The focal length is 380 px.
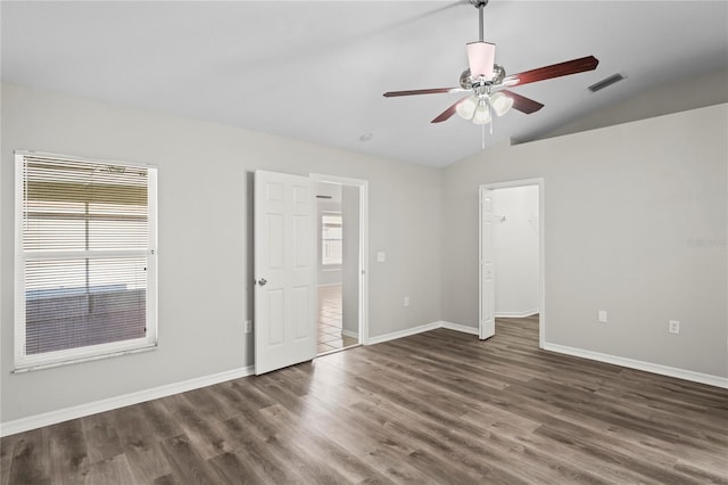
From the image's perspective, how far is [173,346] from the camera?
11.3ft

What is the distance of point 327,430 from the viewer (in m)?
2.79

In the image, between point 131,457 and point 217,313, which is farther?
point 217,313

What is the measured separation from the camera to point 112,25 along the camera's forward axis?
7.51 feet

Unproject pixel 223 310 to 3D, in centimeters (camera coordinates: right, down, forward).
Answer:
(-140, 67, 378)

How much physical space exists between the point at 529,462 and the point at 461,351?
7.93ft

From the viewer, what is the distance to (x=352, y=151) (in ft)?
16.1

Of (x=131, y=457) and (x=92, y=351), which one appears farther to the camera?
(x=92, y=351)

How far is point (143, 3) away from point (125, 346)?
2.60 meters

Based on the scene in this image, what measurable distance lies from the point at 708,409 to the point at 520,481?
214 centimetres

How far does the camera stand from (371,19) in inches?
102

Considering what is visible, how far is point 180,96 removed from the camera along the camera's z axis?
318 cm

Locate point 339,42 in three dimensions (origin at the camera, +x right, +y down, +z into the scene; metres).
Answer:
(-0.18, -1.47, 2.79)

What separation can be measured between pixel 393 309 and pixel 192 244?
293cm

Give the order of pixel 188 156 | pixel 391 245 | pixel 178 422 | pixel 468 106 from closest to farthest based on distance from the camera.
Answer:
pixel 468 106 < pixel 178 422 < pixel 188 156 < pixel 391 245

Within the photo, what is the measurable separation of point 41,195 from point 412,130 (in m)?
3.59

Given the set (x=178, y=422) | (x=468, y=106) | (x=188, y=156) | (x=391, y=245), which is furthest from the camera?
(x=391, y=245)

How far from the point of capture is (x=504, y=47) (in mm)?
3162

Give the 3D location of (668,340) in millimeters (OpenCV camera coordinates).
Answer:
(3161, 1022, 3943)

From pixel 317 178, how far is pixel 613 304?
3.71 m

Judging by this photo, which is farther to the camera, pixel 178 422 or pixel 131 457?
pixel 178 422

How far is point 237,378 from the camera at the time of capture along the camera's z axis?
3.83 metres

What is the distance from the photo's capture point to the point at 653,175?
4039 millimetres
